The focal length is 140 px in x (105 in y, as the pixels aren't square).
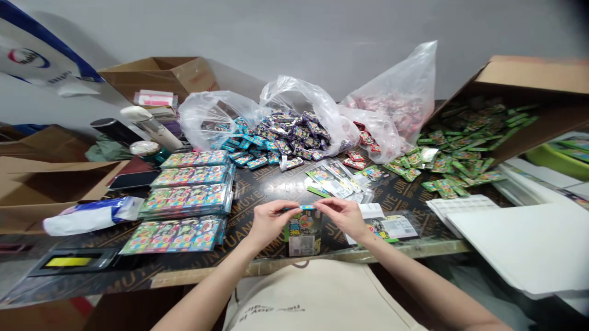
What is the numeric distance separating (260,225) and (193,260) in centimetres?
28.7

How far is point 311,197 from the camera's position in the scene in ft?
1.64

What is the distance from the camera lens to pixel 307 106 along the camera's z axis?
0.82 metres

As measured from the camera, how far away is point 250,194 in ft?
1.64

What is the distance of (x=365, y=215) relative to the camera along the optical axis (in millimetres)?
454

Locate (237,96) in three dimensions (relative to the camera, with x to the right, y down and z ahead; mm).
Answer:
(-230, -343, 551)

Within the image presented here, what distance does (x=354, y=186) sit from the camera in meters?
0.53

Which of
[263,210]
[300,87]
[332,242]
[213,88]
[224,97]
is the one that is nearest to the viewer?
[263,210]

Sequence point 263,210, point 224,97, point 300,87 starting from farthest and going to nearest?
1. point 300,87
2. point 224,97
3. point 263,210

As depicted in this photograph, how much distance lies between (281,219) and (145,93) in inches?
33.87

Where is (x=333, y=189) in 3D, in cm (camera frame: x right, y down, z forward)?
(12.7, 12.0, 51.3)

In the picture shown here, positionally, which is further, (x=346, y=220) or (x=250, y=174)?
(x=250, y=174)

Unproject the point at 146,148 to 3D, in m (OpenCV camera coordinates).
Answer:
(-0.511, -0.072, 0.486)

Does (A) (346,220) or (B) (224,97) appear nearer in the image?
(A) (346,220)

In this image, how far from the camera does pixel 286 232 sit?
13.04 inches

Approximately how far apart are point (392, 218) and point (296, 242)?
321 millimetres

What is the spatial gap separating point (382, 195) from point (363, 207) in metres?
0.11

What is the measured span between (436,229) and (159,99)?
1.19 m

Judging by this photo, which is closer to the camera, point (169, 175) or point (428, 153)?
point (169, 175)

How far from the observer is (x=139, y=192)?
513mm

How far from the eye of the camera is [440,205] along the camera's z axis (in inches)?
18.93

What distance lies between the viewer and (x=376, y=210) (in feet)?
1.53

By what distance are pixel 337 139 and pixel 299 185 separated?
0.28 meters
